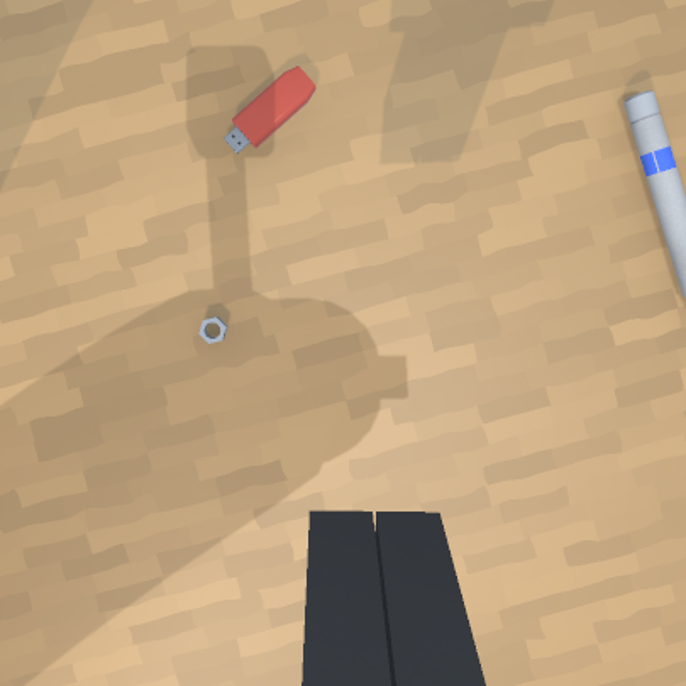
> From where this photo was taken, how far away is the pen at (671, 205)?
Approx. 205 millimetres
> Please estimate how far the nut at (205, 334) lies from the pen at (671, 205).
Approx. 190 millimetres
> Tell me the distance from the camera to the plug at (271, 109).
Approx. 193 millimetres
